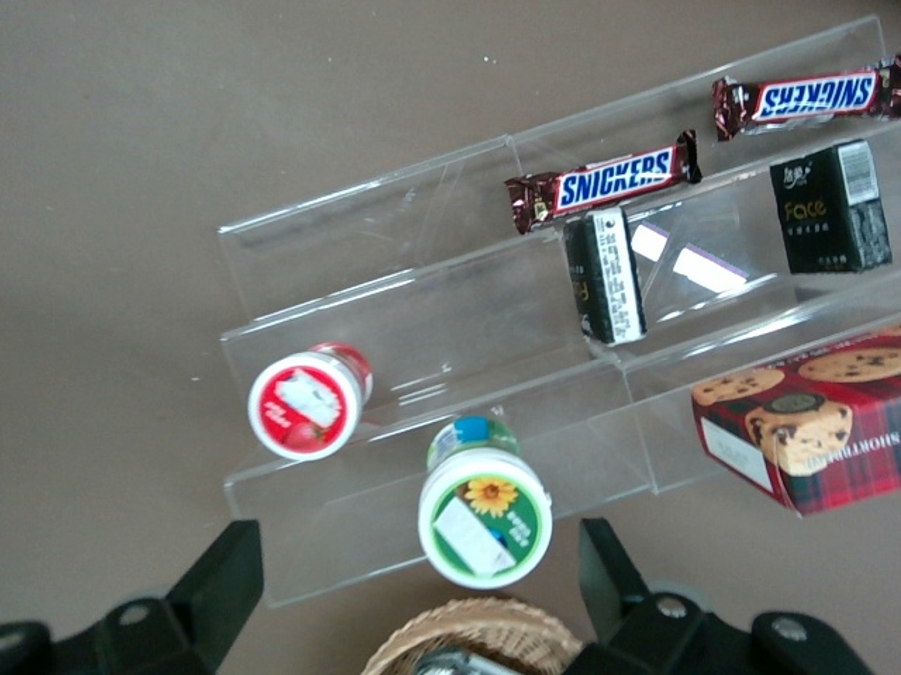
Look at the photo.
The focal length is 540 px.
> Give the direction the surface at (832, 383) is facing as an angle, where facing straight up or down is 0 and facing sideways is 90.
87 deg
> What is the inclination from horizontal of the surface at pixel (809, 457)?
2 deg
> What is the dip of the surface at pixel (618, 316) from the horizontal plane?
6 deg
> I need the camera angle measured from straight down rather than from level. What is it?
5 deg
